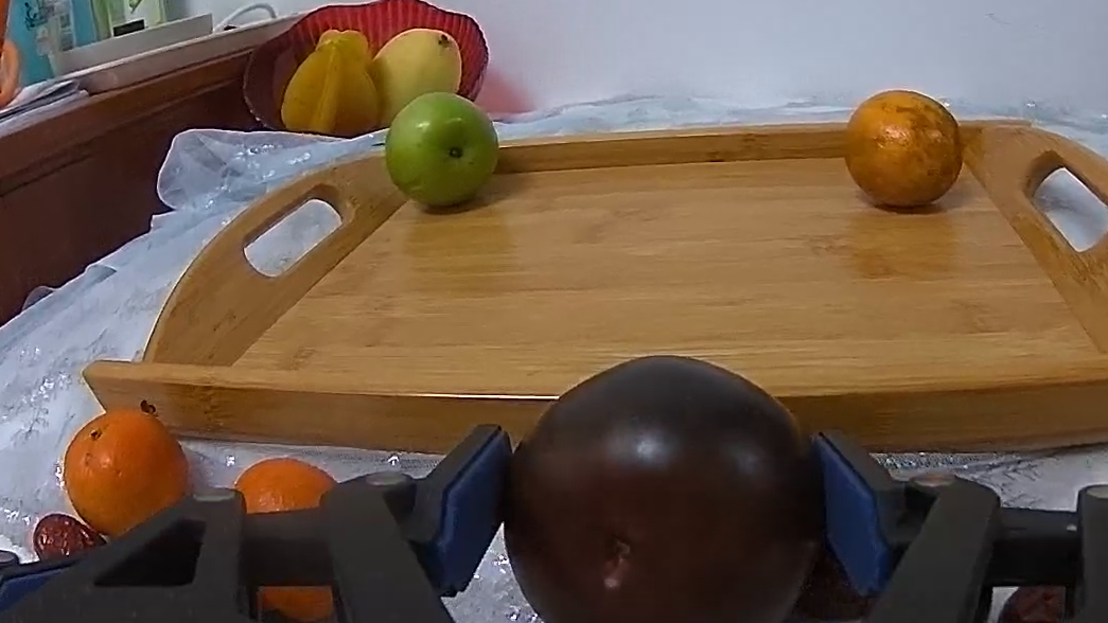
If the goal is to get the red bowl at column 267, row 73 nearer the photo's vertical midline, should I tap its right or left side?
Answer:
left
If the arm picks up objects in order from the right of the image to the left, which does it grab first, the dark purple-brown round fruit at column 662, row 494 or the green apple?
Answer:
the dark purple-brown round fruit
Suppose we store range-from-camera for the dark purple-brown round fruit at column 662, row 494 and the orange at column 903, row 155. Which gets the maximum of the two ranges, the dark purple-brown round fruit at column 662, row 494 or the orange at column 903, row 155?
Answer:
the orange
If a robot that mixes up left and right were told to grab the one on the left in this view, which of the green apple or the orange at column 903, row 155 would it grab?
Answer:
the orange
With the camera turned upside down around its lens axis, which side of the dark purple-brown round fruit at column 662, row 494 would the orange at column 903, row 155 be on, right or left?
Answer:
left
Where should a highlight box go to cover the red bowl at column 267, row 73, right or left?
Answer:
left
